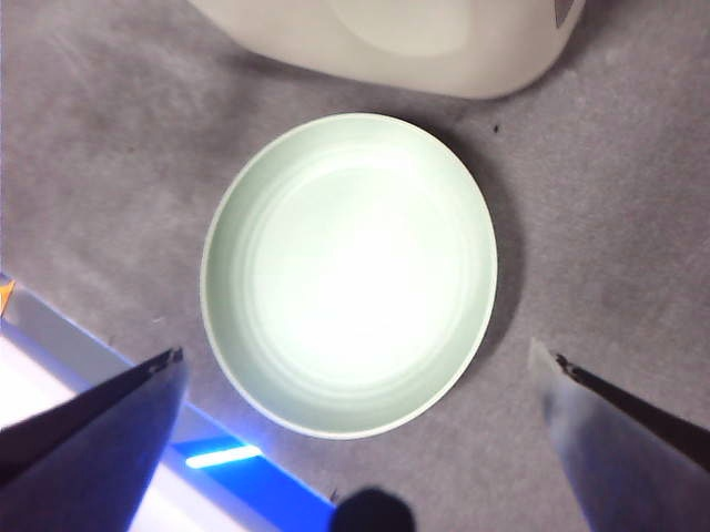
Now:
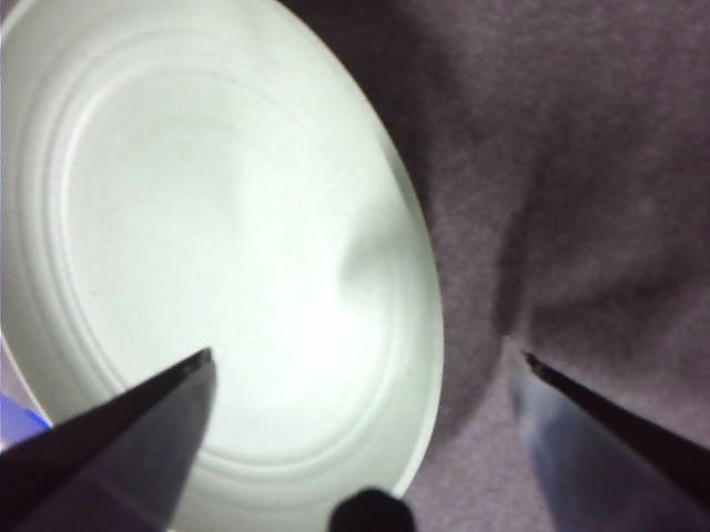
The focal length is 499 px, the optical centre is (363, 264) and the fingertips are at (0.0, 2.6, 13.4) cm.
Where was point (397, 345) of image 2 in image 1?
[459, 315]
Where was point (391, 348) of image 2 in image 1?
[455, 318]
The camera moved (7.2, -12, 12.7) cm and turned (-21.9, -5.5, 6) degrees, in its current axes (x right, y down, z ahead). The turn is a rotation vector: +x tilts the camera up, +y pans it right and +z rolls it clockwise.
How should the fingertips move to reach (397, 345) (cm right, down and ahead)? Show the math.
In image 1: (459, 315)
Lens distortion: small
With the camera's turn undone = (459, 315) rotated by (21.9, 5.5, -6) degrees = (510, 105)
Parallax in y = 105 - 345 = -240 px
Pixels from centre = 105 - 264 = -159 px
Depth = (focal length × move down - pixels from centre × move ahead) / parallax = (499 × (-12) - (-159) × 12.7) / (-240) = (-5988 - (-2019.3)) / (-240) = -3968.7 / (-240) = 16.5 cm
Right of the camera = (x - centre x) × depth / focal length = (397 - 363) × 16.5 / 499 = 1.1 cm
Down from the camera = (y - centre y) × depth / focal length = (345 - 264) × 16.5 / 499 = 2.7 cm
Offset = (right, down, depth) - fingertips = (1.1, 2.7, 16.5) - (0.0, 2.6, 13.4) = (1.1, 0.1, 3.1) cm
Would closing now pinch that exact spot? no
